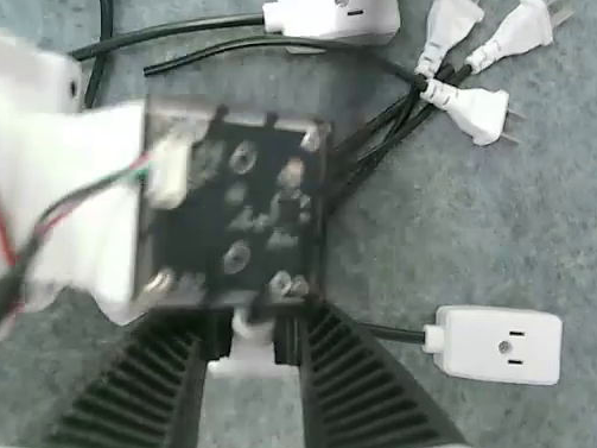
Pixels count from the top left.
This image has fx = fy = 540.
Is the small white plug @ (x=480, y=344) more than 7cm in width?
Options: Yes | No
No
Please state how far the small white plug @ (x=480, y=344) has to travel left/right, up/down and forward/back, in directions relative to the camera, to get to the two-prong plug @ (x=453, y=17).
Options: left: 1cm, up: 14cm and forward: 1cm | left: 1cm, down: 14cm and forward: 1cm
left: 1cm, up: 14cm and forward: 1cm
